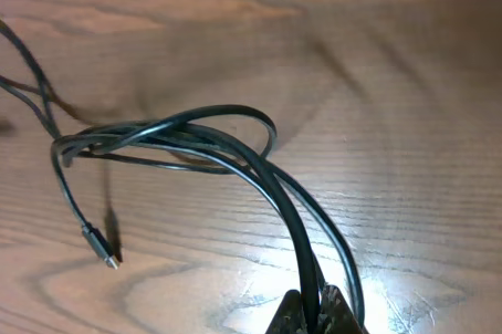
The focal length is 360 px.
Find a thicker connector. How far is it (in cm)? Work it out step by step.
Location: (97, 240)
Edge pixels: (85, 226), (117, 268)
Span in the image = √((117 − 85)² + (268 − 226)²) = 53 px
Actual span ≈ 4.4 cm
Depth = focal length × actual span / span in the image = 360 × 4.4 / 53 = 29.9 cm
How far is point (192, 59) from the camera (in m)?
0.255
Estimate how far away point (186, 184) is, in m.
0.273
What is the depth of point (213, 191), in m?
0.267
